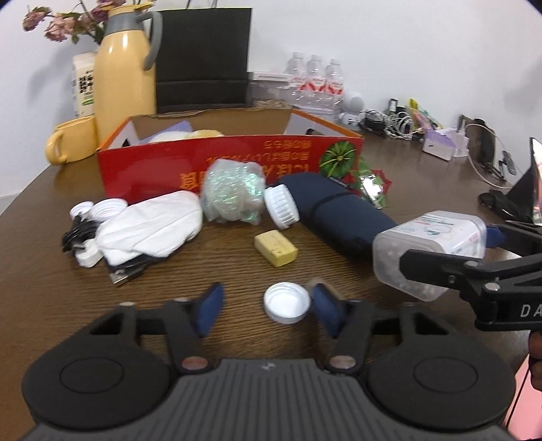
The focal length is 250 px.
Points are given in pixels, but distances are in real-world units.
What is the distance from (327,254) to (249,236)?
7.1 cm

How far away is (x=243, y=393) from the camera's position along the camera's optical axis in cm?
4.8

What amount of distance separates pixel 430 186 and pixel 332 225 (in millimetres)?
314

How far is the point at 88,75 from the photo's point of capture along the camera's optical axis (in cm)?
37.9

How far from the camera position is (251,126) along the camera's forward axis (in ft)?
1.543

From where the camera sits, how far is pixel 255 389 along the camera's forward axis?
0.163 ft

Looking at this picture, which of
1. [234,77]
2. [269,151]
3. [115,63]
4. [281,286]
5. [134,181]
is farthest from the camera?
[234,77]

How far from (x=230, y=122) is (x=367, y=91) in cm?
58.7

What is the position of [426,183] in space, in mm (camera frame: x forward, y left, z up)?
(411, -298, 82)

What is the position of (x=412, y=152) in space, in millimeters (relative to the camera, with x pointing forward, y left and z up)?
(610, -401, 210)

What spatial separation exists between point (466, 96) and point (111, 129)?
1.439m

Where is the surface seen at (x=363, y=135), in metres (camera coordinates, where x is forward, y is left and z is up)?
(0.697, -0.285, 0.278)

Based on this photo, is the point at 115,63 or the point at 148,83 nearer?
the point at 115,63

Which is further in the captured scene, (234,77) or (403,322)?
(234,77)

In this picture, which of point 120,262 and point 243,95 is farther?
point 243,95

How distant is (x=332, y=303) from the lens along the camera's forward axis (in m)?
0.112

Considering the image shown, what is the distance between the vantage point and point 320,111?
623 mm

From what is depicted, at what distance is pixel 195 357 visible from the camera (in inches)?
2.43

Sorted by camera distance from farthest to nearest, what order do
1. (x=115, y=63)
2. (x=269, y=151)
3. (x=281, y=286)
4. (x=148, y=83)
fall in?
(x=148, y=83) → (x=115, y=63) → (x=269, y=151) → (x=281, y=286)

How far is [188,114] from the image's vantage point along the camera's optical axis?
0.410m

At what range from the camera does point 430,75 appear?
755 mm

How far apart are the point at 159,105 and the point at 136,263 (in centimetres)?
51.4

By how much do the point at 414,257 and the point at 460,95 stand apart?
126.9 centimetres
